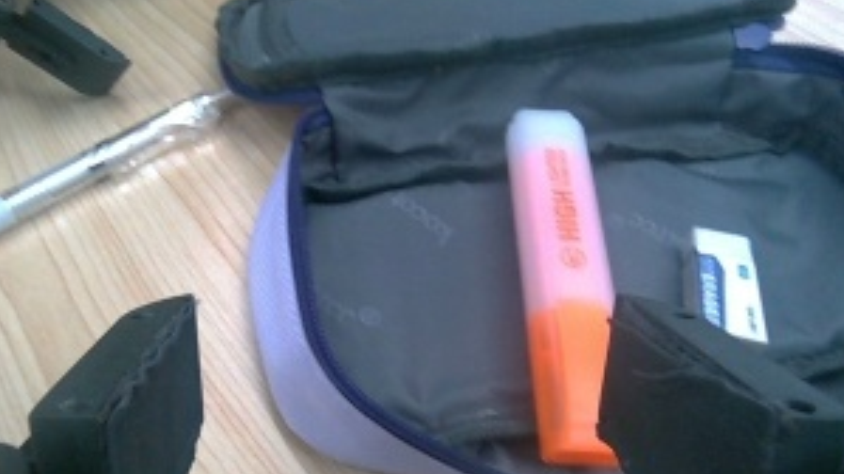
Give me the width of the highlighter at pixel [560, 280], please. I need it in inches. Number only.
1.0
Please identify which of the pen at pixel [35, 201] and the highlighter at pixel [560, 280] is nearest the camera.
highlighter
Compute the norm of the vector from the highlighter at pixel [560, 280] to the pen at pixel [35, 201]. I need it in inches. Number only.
6.9
